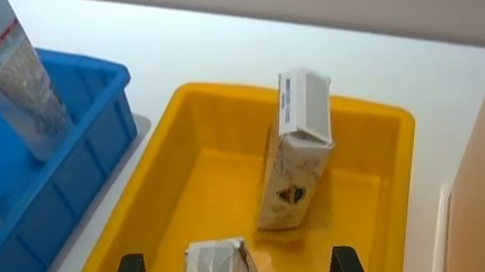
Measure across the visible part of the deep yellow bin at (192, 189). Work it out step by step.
True size ≈ 17.7 cm
Edge pixels: (108, 222), (403, 247)
Size in pixels = √((403 − 108)² + (247 − 222)²) = 296 px
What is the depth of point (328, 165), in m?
0.363
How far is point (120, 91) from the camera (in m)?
0.362
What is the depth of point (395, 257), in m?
0.247
